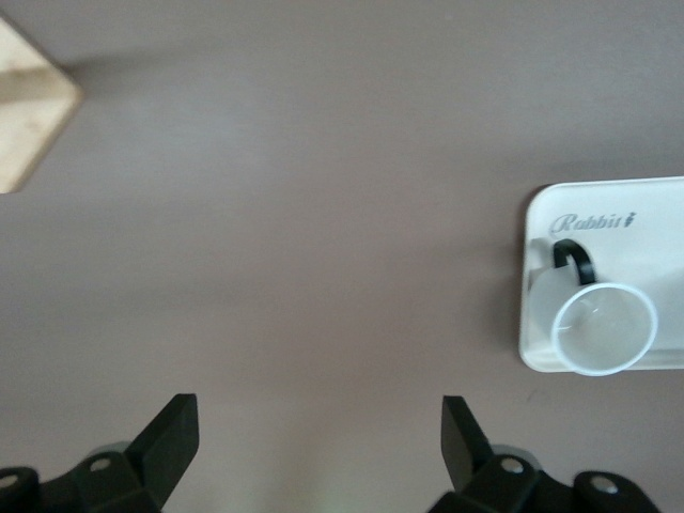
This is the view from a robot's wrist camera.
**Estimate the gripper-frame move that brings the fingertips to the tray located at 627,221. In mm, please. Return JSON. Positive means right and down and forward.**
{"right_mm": 315, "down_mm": -80, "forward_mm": 288}

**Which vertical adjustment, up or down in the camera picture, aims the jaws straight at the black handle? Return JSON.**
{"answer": "up"}

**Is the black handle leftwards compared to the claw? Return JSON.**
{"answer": false}

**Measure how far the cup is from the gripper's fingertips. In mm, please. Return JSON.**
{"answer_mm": 410}

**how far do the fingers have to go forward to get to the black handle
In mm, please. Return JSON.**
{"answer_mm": 241}

